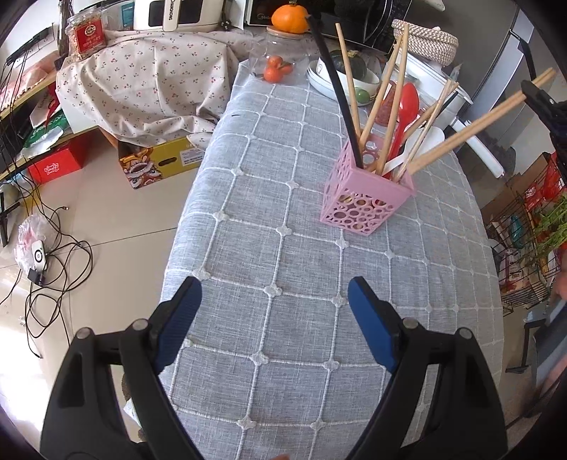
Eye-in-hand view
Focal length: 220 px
**depth from camera for the pink perforated utensil holder located at (367, 198)
(A) 202.3 cm (B) 20.6 cm (C) 44.1 cm (D) 94.4 cm**
B

**depth from camera for the red spoon located at (406, 106)
(A) 9.9 cm (B) 16.3 cm (C) 6.1 cm**
B

**depth from camera for the black chopstick located at (337, 88)
(A) 3.1 cm (B) 5.6 cm (C) 10.4 cm**
C

**depth from camera for the grey checked tablecloth located at (284, 318)
(A) 14.0 cm (B) 19.6 cm**
B

**depth from camera for the spot at pixel (299, 173)
(A) 72.8 cm (B) 18.3 cm (C) 29.0 cm (D) 46.0 cm**
C

**depth from camera for the spot at pixel (405, 306)
(A) 22.1 cm (B) 11.8 cm**
A

**Tell me the distance from the camera to the spot at pixel (169, 142).
(A) 51.7 cm (B) 236.2 cm (C) 110.5 cm (D) 24.2 cm**
A

**depth from camera for the spot at pixel (99, 317)
(A) 10.4 cm (B) 39.2 cm (C) 20.1 cm**
B

